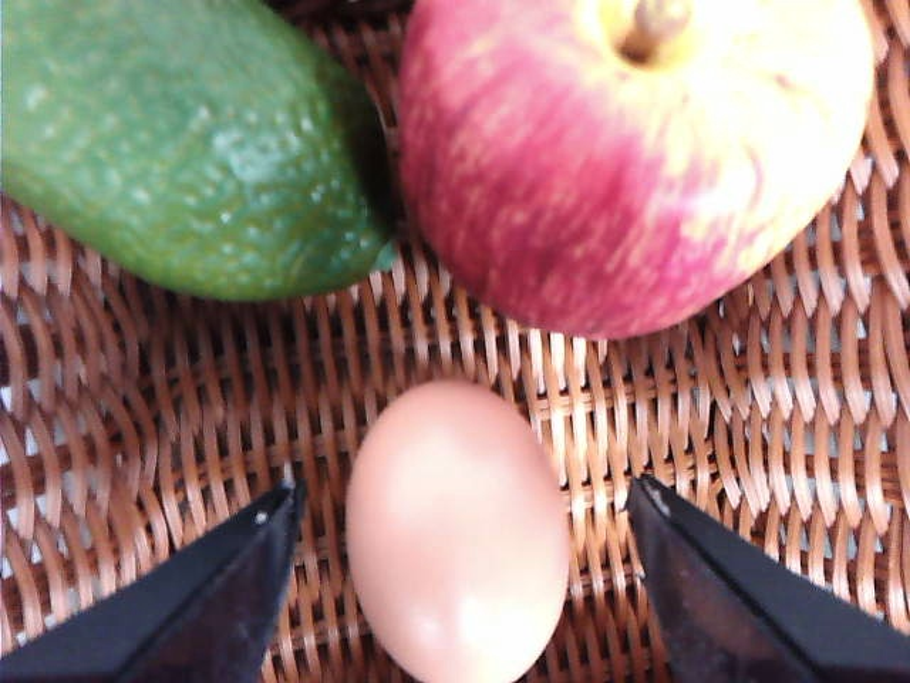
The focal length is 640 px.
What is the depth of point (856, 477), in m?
0.13
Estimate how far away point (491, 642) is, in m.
0.12
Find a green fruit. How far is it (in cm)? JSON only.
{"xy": [185, 134], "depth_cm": 9.4}
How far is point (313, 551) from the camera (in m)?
0.15
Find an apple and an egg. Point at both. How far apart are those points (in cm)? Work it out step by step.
Apple: pixel (612, 157), depth: about 7.9 cm
Egg: pixel (457, 522), depth: about 11.3 cm
Offset in the image plane: about 5.8 cm
Depth offset = 11.3 - 7.9 = 3.4 cm
Total distance = sqrt(offset in the image plane^2 + depth offset^2) = sqrt(5.8^2 + 3.4^2) = 6.7 cm
